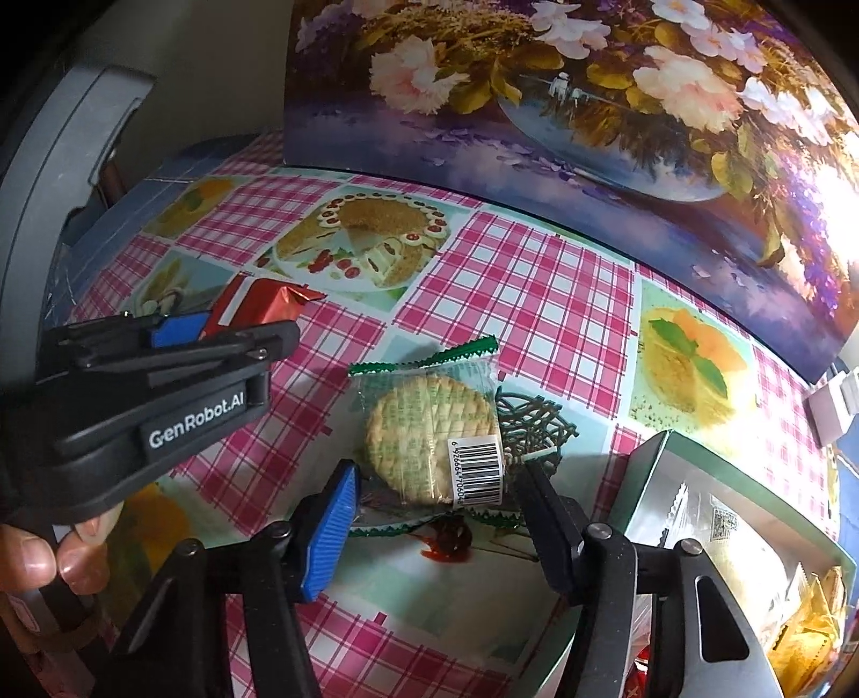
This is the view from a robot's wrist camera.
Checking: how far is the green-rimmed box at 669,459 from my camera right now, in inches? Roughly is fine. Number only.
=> 5
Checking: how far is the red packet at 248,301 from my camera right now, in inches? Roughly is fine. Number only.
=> 6
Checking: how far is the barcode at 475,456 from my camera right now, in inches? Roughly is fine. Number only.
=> 4
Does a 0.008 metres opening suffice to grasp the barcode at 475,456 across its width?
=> no
